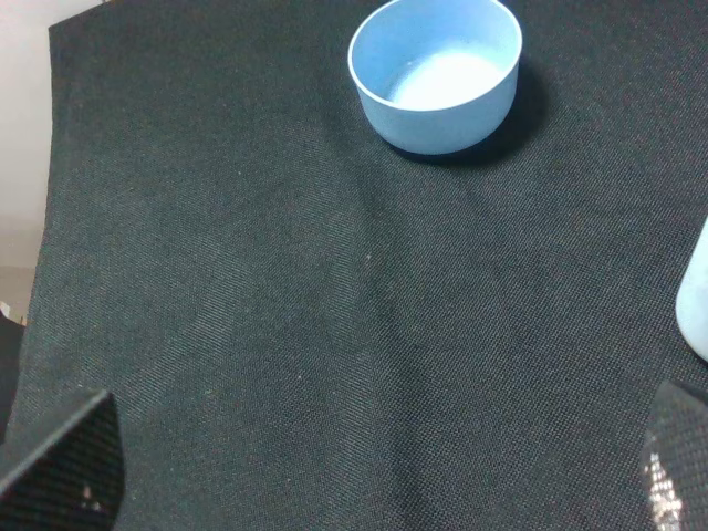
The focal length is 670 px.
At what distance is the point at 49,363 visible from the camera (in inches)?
16.77

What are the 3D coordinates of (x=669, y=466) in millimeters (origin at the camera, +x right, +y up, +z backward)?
(47, -30, -100)

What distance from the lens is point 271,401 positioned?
38.5 centimetres

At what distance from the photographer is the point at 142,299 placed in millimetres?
440

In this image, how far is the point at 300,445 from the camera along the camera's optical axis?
1.211 ft

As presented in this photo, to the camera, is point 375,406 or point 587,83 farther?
point 587,83

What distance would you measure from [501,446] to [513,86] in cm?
22.6

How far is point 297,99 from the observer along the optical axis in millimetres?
514

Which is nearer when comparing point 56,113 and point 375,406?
point 375,406

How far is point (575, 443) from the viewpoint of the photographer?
0.344 m

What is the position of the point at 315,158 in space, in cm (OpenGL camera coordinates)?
(-2.7, 7.4, -47.8)

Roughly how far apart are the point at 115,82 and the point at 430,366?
14.41 inches

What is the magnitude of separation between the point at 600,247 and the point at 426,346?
0.119 m

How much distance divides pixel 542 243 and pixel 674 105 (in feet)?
0.454

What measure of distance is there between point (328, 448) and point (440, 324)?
0.313 feet

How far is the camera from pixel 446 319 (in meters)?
0.394

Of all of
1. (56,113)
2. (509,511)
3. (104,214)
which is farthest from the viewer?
(56,113)

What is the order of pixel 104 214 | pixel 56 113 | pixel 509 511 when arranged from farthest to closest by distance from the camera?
1. pixel 56 113
2. pixel 104 214
3. pixel 509 511

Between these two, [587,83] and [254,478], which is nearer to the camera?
[254,478]

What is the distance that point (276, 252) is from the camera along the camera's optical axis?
1.446 ft

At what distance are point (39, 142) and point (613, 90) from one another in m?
0.650

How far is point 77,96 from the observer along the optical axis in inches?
22.02

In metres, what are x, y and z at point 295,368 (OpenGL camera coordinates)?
(-0.034, -0.063, -0.394)
